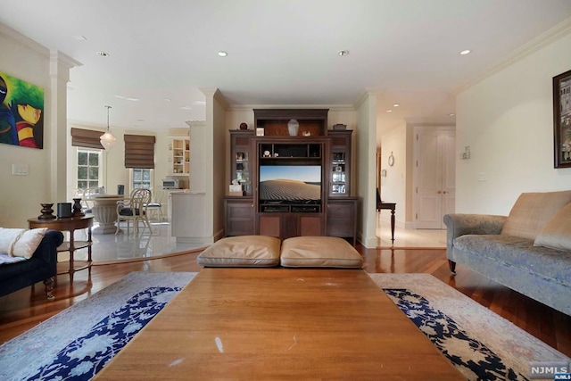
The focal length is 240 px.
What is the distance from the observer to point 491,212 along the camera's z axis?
3412mm

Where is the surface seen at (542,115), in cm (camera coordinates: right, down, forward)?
(287, -84, 272)

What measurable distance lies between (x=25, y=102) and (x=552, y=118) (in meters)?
5.76

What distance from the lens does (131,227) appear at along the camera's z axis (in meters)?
5.65

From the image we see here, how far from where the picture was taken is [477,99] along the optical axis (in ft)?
12.0

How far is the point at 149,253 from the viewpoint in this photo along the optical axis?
3.58 metres

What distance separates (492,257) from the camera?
87.0 inches

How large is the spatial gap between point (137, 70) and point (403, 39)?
138 inches

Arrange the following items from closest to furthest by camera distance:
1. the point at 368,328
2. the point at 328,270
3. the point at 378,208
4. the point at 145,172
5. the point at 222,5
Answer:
the point at 368,328 < the point at 328,270 < the point at 222,5 < the point at 378,208 < the point at 145,172

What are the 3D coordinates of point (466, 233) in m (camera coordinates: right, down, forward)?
(2.02, 0.48, 2.73)

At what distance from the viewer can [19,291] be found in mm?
2293

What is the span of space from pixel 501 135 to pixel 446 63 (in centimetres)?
120

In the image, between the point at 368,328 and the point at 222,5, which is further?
the point at 222,5

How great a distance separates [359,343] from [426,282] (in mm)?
2075

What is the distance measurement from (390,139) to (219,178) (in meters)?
4.89

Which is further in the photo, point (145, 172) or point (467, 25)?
point (145, 172)

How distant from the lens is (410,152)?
5.93m

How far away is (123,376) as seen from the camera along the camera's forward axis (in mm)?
748

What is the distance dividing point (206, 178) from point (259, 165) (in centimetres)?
100

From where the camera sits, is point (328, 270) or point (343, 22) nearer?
point (328, 270)

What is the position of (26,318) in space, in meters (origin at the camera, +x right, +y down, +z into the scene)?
(-1.95, 0.96, 1.83)

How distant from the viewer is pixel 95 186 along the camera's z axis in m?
6.65

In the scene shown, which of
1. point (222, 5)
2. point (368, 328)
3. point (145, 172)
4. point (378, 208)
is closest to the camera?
point (368, 328)
